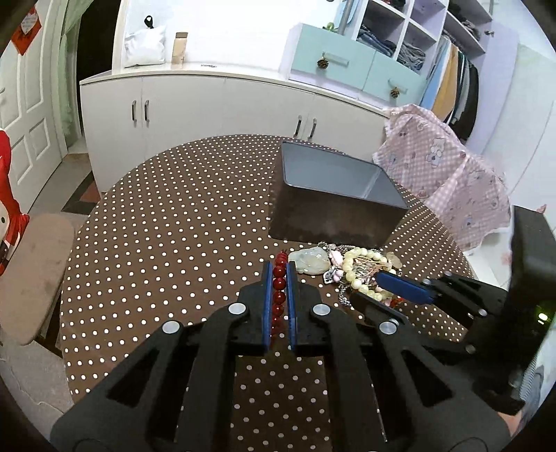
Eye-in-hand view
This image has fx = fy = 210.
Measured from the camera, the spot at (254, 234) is 215 mm away.
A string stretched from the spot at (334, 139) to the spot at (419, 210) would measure 680 mm.
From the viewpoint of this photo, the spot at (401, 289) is 153 mm away.
